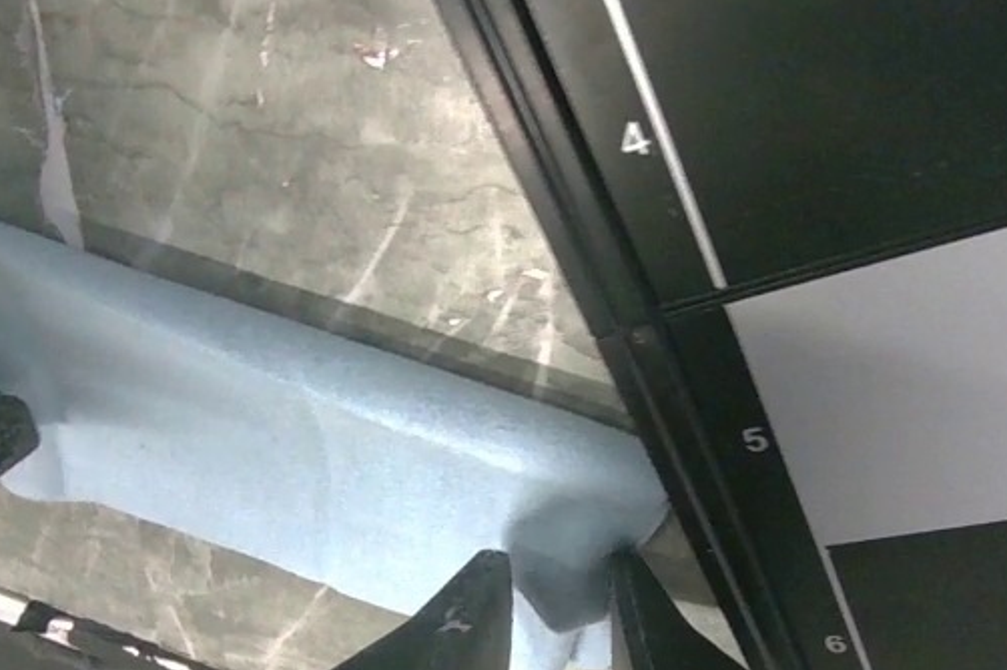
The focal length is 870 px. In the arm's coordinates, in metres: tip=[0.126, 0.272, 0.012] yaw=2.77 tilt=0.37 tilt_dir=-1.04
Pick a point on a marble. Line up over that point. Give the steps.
Marble: pixel (41, 171)
Spot straight below the gripper: (553, 566)
Offset right in the picture ≈ -0.082 m
Offset up in the picture ≈ 0.060 m
Picture right, in the arm's axes = (cos(yaw), sin(yaw)) = (cos(2.77), sin(2.77)) = (-0.932, 0.363)
Picture up, in the arm's axes = (-sin(yaw), cos(yaw)) = (-0.363, -0.932)
Move = offset right × picture right + offset up × picture up = -0.082 × (-0.932, 0.363) + 0.060 × (-0.363, -0.932) = (0.055, -0.086) m
New position = tip + move = (0.126, 0.272) + (0.055, -0.086) = (0.181, 0.186) m
Length of the move = √(0.055² + (-0.086)²) = 0.102 m
Lined up to begin with (within 0.02 m)? 0.102 ≥ 0.02, so no
